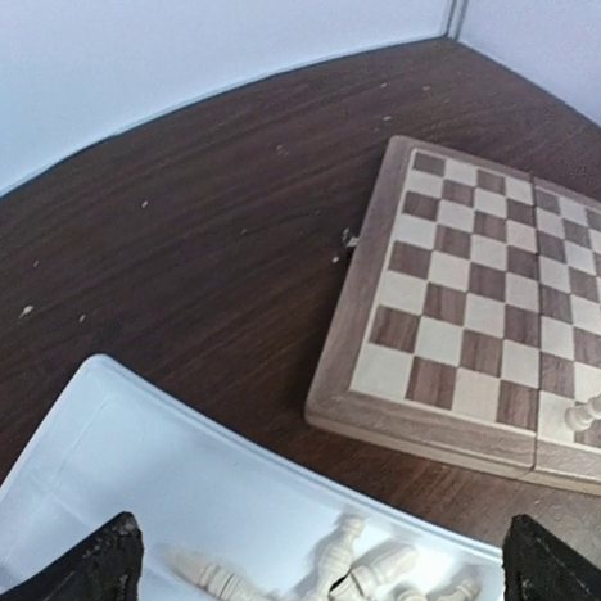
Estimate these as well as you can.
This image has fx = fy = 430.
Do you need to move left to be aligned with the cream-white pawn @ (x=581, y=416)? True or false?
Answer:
false
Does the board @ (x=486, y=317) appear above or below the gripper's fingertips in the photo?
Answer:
above
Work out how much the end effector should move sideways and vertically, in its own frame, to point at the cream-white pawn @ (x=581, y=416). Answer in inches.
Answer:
right by 6.6 in; down by 2.8 in
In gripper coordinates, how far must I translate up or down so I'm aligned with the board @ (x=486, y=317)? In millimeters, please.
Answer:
down by 28 mm
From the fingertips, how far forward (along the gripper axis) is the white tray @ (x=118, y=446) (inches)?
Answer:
approx. 4.9 in
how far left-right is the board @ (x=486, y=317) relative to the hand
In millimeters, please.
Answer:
right by 111 mm
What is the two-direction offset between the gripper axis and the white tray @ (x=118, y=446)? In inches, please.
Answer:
left by 5.0 in; down by 3.3 in
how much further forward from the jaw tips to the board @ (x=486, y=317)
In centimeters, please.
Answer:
approx. 19.7 cm
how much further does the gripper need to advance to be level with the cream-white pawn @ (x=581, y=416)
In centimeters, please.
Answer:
approx. 13.4 cm
